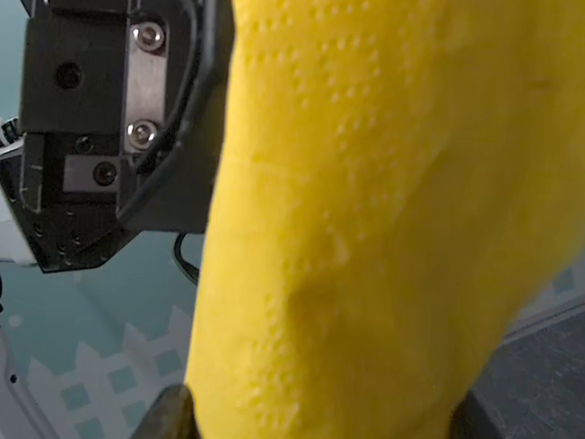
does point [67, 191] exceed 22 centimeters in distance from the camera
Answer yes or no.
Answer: No.
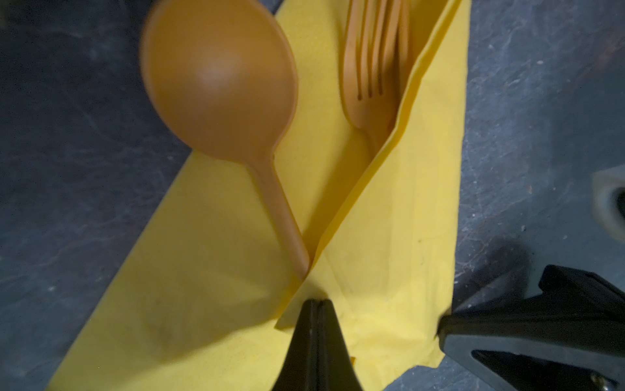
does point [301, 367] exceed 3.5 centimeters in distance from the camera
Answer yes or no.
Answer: Yes.
